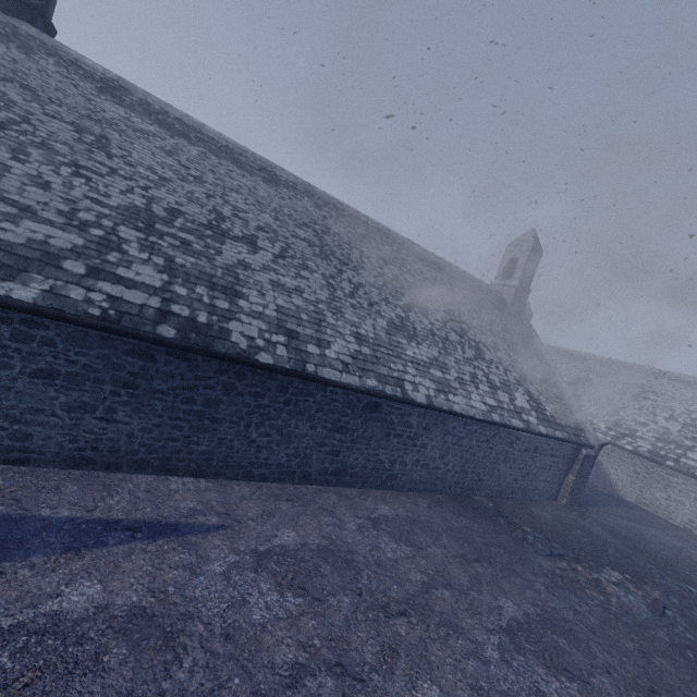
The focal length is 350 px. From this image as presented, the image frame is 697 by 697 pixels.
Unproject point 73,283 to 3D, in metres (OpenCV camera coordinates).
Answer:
(-4.93, -1.16, 6.25)

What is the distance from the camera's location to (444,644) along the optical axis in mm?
5570

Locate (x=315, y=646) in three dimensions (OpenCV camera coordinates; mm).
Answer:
(-454, 4073, 4766)

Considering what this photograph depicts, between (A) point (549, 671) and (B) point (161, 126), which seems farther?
(B) point (161, 126)

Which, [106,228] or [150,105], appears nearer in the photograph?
[106,228]

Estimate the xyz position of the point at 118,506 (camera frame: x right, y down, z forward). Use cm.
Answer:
(-399, 275, 604)

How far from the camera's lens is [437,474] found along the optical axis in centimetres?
1145

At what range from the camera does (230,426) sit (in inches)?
308

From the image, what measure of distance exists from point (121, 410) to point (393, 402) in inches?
257

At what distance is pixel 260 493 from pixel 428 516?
4.81m

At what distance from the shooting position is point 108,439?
22.1 ft

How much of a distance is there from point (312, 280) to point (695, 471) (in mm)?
23622

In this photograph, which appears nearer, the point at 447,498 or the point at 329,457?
the point at 329,457

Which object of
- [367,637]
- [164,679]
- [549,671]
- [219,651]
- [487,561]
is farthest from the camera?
[487,561]

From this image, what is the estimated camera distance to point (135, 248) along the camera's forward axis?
293 inches

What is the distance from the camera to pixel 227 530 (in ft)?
21.0

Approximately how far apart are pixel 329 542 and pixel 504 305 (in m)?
16.4

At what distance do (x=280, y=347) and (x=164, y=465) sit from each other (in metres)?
3.47

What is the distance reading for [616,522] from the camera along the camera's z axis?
15656 mm

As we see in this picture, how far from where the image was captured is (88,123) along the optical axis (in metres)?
8.98

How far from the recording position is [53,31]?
10.5 metres

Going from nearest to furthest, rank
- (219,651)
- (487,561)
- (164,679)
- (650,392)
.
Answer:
(164,679), (219,651), (487,561), (650,392)

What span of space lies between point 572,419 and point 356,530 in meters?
13.0
